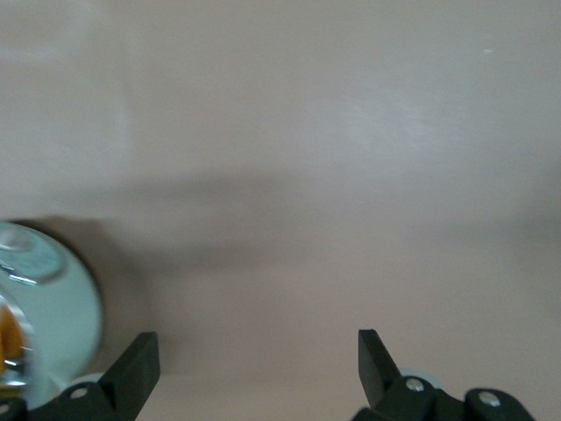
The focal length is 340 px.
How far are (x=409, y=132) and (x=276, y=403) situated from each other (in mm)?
428

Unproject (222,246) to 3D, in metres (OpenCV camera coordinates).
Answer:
(-0.083, 0.048, 0.468)

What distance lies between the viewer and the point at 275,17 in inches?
16.54

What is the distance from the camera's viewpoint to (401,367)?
0.481 metres

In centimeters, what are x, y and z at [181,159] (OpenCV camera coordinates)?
(-13.5, -7.0, 45.3)

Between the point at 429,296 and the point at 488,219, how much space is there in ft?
0.423

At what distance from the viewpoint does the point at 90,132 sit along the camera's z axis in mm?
453

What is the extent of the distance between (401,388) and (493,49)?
1.507 ft

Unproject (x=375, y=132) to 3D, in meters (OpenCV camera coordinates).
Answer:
(0.119, -0.103, 0.436)

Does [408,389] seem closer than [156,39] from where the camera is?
Yes

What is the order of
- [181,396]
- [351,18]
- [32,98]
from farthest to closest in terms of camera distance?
[181,396] > [32,98] > [351,18]

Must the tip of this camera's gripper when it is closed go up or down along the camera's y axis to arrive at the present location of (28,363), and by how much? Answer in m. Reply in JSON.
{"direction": "down", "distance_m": 0.099}

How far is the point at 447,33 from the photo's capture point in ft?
1.357

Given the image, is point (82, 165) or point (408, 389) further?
point (82, 165)

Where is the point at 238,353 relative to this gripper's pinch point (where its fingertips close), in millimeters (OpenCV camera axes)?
(-53, 147, 328)

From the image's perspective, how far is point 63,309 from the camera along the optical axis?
1.322 ft

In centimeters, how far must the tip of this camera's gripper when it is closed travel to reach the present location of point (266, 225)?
30.0

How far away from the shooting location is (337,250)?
46.1cm

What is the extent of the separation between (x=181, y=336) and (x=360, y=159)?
357 mm

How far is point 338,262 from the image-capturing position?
0.464 m

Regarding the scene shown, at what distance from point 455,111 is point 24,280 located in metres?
0.544

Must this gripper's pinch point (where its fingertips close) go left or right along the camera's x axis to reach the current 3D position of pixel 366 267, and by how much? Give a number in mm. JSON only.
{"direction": "right", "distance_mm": 126}

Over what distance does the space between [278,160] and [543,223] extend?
0.360m

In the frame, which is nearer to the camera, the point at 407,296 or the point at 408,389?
the point at 408,389

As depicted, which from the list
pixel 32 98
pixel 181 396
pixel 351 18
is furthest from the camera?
pixel 181 396

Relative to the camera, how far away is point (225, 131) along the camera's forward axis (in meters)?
0.444

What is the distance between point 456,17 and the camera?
16.15 inches
